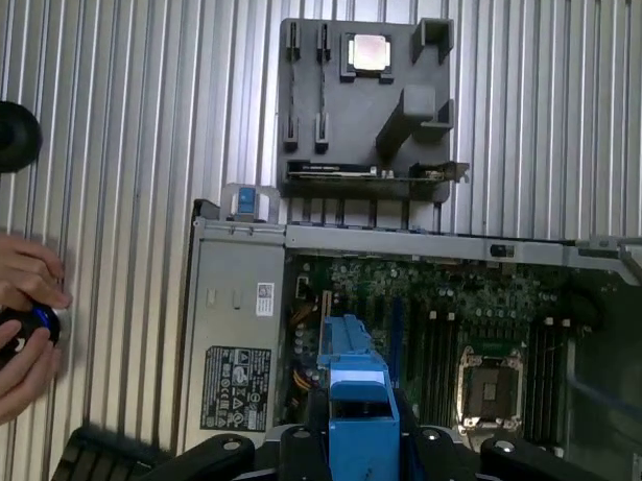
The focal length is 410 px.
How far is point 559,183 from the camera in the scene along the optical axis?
505 mm

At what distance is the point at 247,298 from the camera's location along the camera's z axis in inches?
12.47

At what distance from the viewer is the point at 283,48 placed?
0.491 metres

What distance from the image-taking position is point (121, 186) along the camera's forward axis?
0.483m

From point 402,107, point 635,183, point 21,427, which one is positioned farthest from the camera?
point 635,183

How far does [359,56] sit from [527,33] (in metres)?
0.224

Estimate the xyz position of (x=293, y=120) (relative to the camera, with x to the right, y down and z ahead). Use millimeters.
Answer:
(-31, -137, 468)

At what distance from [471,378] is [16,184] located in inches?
22.65

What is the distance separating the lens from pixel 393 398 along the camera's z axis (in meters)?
0.130

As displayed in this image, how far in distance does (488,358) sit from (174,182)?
41.8 centimetres

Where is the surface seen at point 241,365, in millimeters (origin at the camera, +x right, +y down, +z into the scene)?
(-61, 96, 315)

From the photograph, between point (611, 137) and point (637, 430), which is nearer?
point (637, 430)

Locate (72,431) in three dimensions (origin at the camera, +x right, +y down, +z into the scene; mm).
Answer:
(-285, 219, 467)

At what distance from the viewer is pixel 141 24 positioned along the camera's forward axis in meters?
0.490

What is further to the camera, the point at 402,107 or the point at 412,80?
the point at 412,80

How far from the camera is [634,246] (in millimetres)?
341

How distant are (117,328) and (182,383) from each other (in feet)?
0.680

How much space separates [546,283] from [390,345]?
19.9 cm

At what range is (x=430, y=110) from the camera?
1.156 ft

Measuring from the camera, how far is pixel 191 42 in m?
0.493

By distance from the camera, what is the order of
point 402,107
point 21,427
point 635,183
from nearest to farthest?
point 402,107 → point 21,427 → point 635,183

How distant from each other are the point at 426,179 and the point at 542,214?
0.189 m

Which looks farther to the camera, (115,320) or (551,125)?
(551,125)
